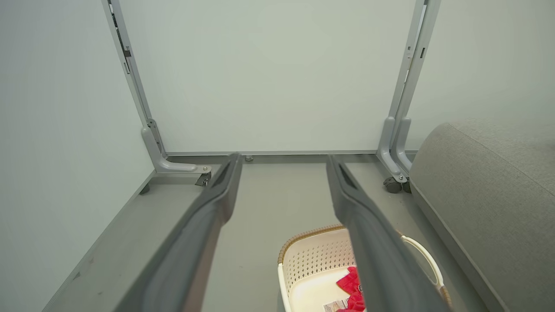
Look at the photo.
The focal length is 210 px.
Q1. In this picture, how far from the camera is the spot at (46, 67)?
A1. 40.8 centimetres

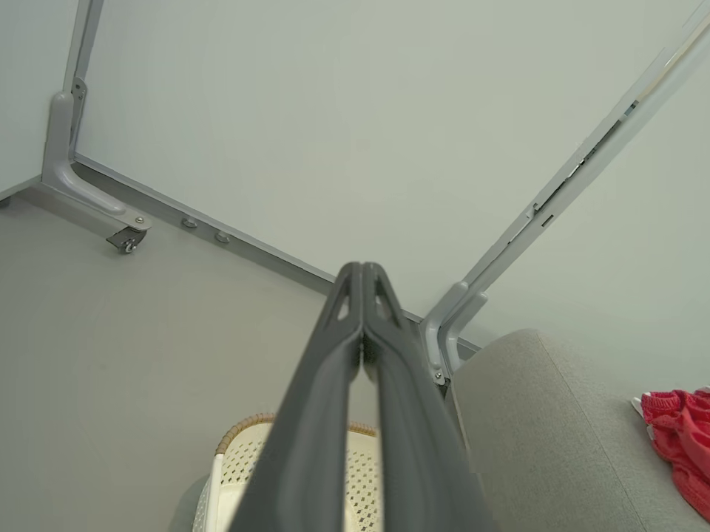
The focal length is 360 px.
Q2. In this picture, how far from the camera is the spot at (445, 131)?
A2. 75.2 centimetres

